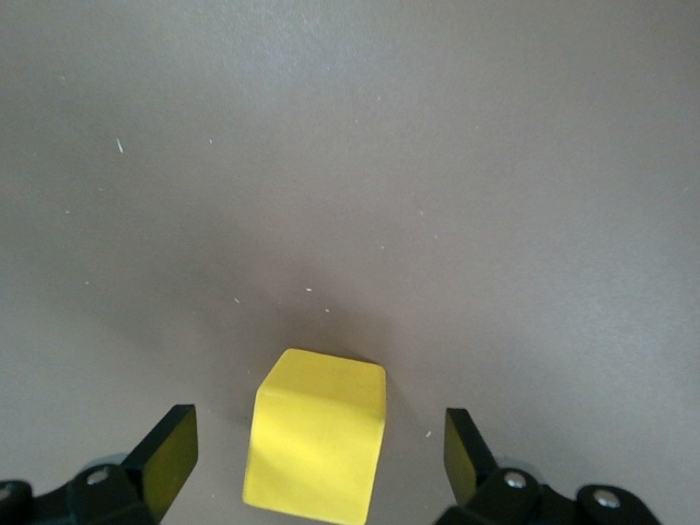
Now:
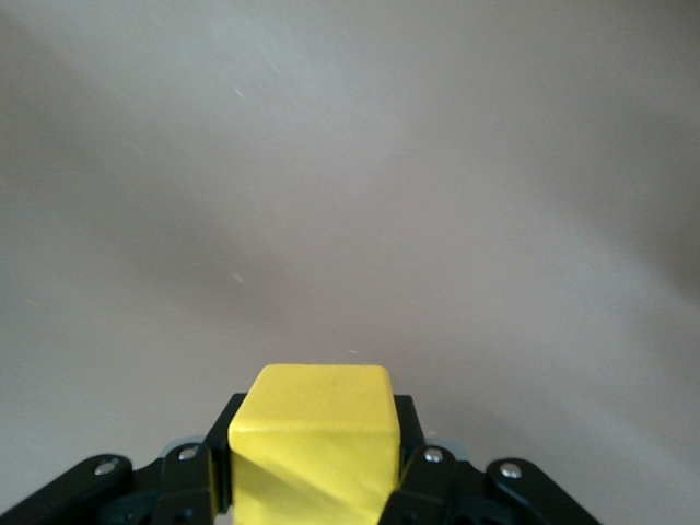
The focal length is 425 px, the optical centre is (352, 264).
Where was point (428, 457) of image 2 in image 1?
on the gripper
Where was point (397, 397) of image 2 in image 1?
on the gripper
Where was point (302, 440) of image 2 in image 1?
moved
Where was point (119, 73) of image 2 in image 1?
out of view
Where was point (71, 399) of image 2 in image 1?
out of view
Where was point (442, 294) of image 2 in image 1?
[472, 207]
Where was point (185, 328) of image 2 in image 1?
[29, 236]
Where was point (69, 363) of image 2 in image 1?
out of view
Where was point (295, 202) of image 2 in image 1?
[234, 24]
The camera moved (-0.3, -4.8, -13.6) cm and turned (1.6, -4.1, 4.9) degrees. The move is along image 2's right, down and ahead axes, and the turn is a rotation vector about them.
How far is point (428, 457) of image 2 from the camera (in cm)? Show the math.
In image 1: it moves with the camera, so can't triangulate
Depth: about 11.3 cm
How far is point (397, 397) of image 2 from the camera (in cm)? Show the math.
In image 1: it moves with the camera, so can't triangulate
Depth: about 15.1 cm
